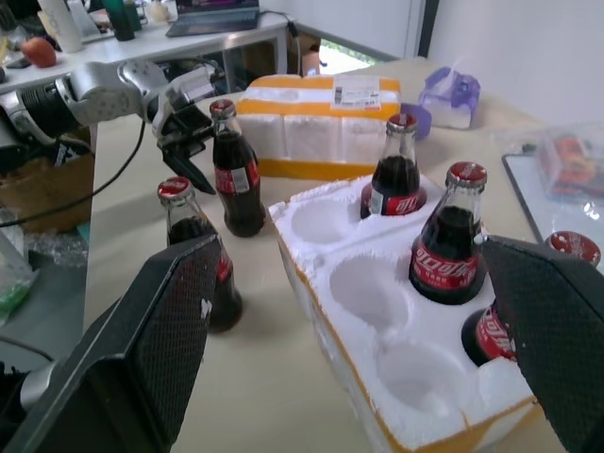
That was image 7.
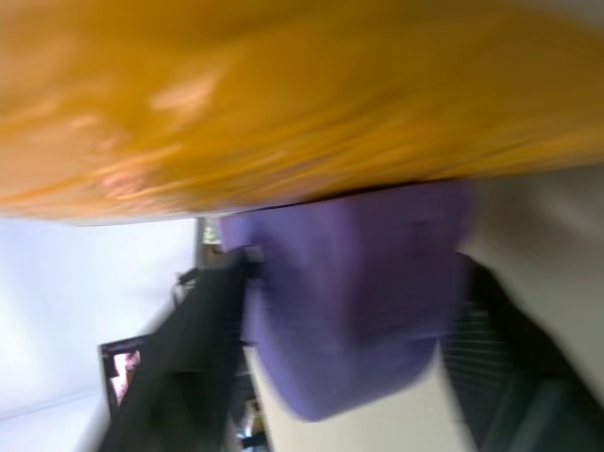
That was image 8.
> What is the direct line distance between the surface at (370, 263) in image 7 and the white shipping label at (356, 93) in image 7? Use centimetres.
They're about 32.8 cm apart.
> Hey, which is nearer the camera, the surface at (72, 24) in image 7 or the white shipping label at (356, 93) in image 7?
The white shipping label at (356, 93) in image 7.
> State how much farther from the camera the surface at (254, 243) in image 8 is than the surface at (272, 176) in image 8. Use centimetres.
About 3.1 cm.
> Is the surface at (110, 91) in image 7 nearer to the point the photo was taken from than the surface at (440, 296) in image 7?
No
